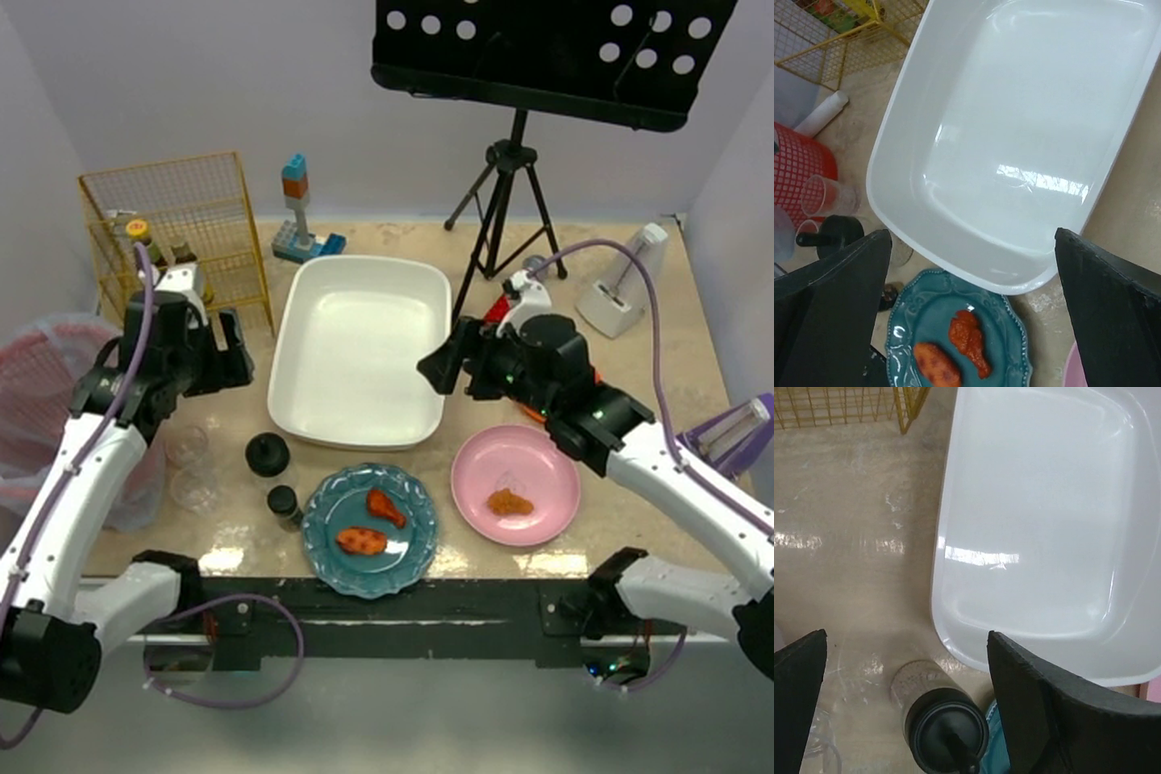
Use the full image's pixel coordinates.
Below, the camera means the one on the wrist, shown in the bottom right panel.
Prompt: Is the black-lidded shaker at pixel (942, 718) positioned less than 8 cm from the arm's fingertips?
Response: No.

